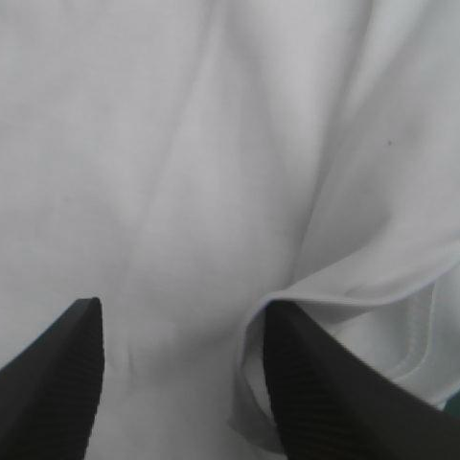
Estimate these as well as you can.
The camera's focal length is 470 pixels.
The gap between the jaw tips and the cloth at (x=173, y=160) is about 8 cm.
